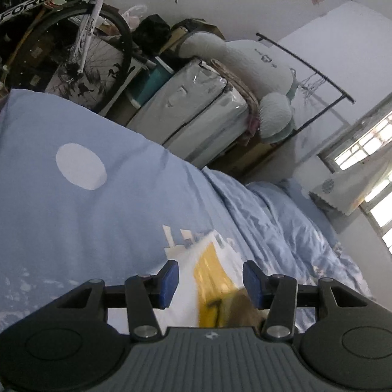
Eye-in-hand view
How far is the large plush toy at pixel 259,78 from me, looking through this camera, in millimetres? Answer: 1022 millimetres
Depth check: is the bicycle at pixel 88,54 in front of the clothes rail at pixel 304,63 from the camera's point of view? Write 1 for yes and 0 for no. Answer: 1
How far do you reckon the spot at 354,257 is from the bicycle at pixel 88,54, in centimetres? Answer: 186.9 centimetres
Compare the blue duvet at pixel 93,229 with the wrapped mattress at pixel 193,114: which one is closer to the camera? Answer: the blue duvet
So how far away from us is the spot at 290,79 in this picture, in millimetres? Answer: 1057 millimetres
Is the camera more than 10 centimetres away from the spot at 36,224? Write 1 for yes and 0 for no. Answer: 1
